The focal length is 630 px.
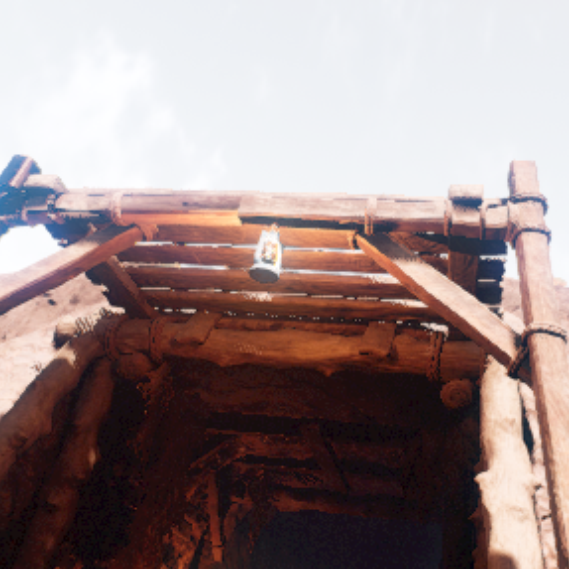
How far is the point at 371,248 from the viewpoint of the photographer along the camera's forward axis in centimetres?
520

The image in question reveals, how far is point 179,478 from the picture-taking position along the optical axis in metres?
8.98

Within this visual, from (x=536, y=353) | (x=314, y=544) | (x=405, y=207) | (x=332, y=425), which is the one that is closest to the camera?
(x=536, y=353)

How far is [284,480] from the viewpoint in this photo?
40.6 feet

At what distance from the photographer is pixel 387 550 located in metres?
16.6

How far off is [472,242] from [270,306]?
8.77 ft

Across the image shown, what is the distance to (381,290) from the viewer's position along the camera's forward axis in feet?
21.6

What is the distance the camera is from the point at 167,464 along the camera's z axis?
9.01 meters

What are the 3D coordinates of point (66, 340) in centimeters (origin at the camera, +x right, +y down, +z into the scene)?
(-252, 66, 796)

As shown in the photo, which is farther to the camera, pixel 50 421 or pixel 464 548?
pixel 464 548

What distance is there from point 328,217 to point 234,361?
2782mm

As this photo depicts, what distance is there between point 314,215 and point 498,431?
262 centimetres

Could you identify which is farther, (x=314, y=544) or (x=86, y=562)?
(x=314, y=544)

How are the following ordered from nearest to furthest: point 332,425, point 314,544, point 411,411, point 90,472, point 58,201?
point 58,201
point 90,472
point 411,411
point 332,425
point 314,544

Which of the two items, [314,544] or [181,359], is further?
[314,544]

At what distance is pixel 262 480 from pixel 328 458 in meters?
2.00

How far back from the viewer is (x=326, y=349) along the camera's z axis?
7.09 metres

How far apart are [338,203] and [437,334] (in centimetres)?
241

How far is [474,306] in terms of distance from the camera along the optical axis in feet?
15.4

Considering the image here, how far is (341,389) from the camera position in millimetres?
8305

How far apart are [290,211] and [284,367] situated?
2.52 m

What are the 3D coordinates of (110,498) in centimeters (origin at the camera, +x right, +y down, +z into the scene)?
(-224, 283, 887)

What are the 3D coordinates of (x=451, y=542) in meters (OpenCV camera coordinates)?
(2.10, 3.20, 7.77)
